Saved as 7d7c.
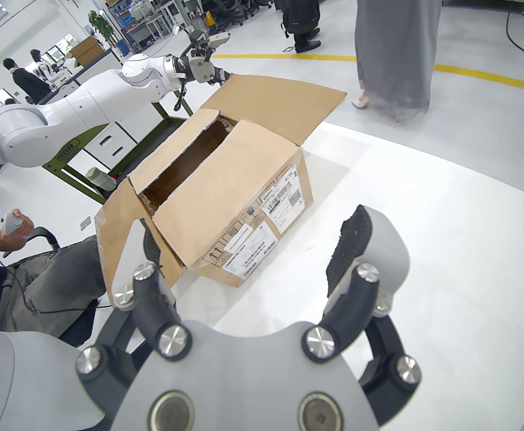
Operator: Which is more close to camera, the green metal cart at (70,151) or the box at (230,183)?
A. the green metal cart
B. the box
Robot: B
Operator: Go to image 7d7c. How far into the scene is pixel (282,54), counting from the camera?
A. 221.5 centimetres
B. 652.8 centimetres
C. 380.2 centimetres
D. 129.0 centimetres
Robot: A
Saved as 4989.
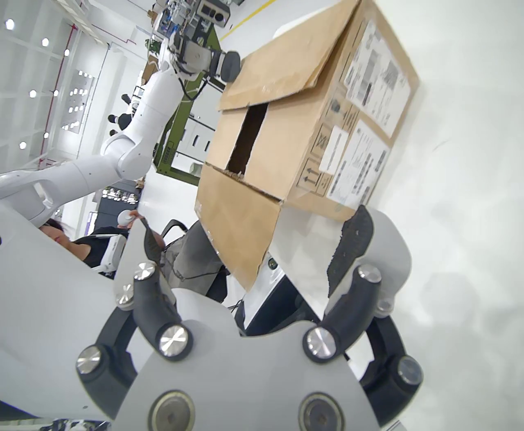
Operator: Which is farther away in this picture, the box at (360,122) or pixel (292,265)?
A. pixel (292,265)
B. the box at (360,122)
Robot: A
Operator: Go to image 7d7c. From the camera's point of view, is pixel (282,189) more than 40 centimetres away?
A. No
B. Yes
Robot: A
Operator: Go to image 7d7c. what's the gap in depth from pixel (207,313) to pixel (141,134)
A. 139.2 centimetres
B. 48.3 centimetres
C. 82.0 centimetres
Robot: A
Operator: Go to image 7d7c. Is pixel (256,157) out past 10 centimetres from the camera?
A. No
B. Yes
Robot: B
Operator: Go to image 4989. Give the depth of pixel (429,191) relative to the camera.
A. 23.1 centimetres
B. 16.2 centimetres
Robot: A
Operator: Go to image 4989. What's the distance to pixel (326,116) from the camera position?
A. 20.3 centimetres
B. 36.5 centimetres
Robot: A
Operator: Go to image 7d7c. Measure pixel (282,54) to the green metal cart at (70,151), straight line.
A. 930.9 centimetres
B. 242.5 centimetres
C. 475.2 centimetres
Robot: B
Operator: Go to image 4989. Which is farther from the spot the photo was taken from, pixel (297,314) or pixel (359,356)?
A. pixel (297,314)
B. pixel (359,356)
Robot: A
